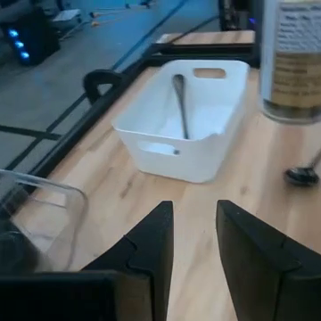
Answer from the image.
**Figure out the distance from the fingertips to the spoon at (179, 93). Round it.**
40cm.

